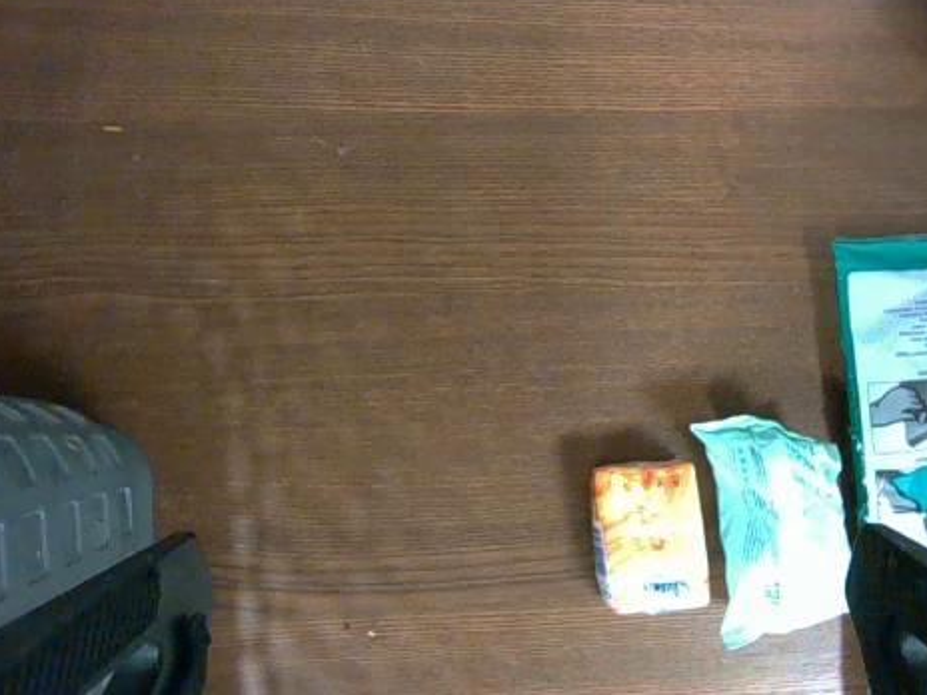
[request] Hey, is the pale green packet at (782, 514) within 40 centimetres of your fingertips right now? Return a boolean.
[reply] true
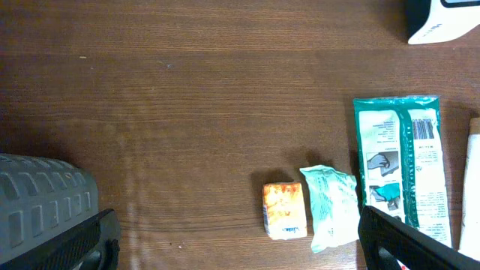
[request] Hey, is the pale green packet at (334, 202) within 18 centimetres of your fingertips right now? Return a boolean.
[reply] false
